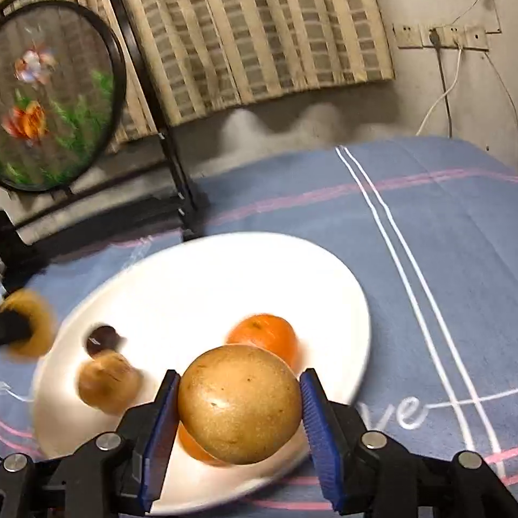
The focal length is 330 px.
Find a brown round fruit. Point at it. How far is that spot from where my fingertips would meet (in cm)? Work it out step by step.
Where the fingertips would meet: pixel (246, 384), depth ≈ 12.9 cm
Brown round fruit: pixel (240, 406), depth ≈ 10.3 cm
Forward = object depth - fingertip depth = 10.3 - 12.9 = -2.6 cm
Right of the fingertips ≈ -0.2 cm
Down from the fingertips ≈ 0.0 cm
Straight-line distance = √(forward² + right² + down²) = √((-2.6)² + (-0.2)² + 0.0²) = 2.6 cm
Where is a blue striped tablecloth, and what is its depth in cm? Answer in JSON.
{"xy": [490, 287], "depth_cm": 19.5}
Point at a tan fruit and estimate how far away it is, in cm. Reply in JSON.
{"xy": [108, 381], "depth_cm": 20.5}
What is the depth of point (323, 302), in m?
0.23
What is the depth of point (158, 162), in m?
0.40
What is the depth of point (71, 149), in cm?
38.4
